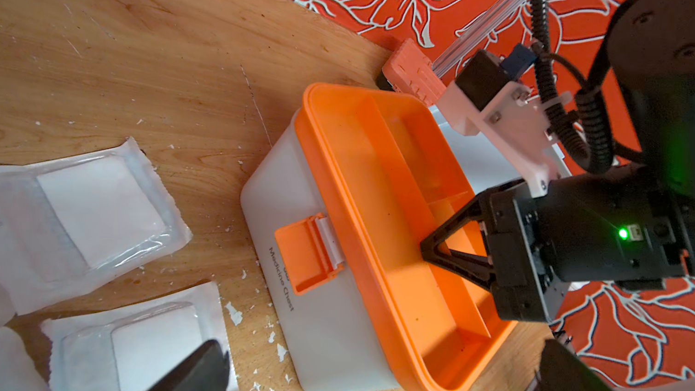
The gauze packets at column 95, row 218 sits twenty-three centimetres from the camera.
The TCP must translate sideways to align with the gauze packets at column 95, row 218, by twenty-one centimetres to the left.
